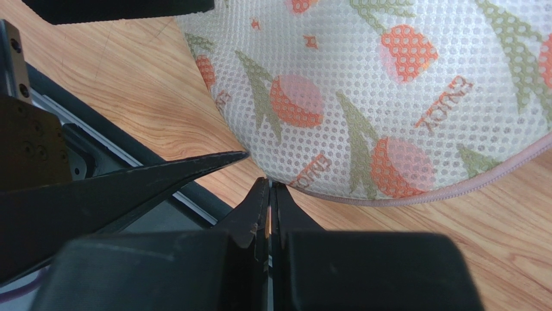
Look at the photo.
Give me the depth of the point at [497, 176]. Give it in m.
0.104 m.
Depth estimate for the point at [17, 173], please. Give it in m.
0.094 m, roughly.
Straight-line distance, the point at [213, 44] to the point at [338, 152]? Give it in m.
The distance is about 0.085 m.
